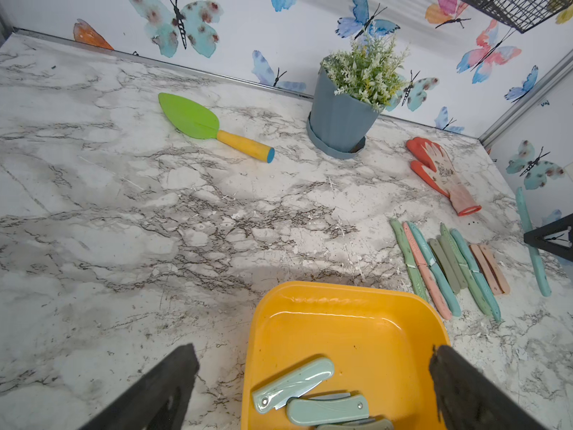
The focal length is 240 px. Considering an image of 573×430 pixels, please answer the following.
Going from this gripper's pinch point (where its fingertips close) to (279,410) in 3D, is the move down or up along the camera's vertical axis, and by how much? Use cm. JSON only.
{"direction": "down", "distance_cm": 14.4}

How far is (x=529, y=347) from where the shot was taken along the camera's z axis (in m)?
0.371

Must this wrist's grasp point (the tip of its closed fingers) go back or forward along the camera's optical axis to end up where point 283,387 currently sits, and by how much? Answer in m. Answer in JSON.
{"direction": "forward", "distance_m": 0.166}

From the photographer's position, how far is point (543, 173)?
0.611m

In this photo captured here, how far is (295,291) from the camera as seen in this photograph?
0.901 ft

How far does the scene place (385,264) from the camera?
38.6 centimetres

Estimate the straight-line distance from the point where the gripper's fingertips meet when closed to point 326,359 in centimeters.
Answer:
22.4

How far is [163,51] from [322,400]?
0.620m

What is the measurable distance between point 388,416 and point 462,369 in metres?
0.276

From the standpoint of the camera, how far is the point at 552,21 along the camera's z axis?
1.649 ft

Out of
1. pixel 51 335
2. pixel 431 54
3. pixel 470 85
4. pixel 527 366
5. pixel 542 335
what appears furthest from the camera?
pixel 470 85

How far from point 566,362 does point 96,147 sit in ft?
2.714

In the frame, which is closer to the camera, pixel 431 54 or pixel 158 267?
pixel 158 267

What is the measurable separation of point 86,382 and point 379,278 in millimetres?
362

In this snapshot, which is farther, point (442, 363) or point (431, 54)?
point (431, 54)

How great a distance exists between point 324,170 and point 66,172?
377 mm

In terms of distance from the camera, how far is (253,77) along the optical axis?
56.6cm

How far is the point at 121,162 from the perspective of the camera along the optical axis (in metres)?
0.364

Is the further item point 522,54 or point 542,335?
point 522,54

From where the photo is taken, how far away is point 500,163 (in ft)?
2.358

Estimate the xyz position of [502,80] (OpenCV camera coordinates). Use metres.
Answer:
(0.589, -0.343, 0.606)

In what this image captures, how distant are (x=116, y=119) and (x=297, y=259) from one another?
343 mm

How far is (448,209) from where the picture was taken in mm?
497

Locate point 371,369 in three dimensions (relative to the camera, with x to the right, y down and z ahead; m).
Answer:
(0.109, 0.185, 0.295)

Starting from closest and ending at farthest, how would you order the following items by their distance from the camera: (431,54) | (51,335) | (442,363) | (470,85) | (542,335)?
1. (442,363)
2. (51,335)
3. (542,335)
4. (431,54)
5. (470,85)

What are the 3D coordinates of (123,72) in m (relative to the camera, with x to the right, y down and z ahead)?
(-0.282, -0.232, 0.455)

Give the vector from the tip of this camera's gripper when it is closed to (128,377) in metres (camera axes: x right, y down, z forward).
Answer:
(-0.162, 0.097, 0.154)
